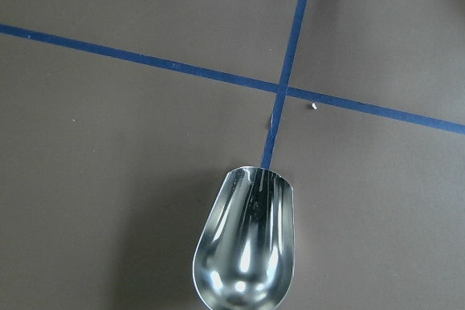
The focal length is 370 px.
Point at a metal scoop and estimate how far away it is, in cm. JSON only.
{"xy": [243, 262], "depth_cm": 37.1}
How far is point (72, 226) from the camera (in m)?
0.40
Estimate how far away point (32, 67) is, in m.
0.41
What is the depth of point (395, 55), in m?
0.42
